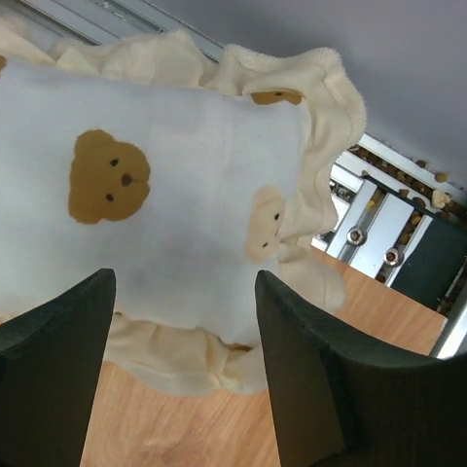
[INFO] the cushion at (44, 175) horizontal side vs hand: left
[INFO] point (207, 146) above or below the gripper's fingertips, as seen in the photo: above
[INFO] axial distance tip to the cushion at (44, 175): 1.4 inches
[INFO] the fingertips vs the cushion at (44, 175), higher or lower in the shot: lower
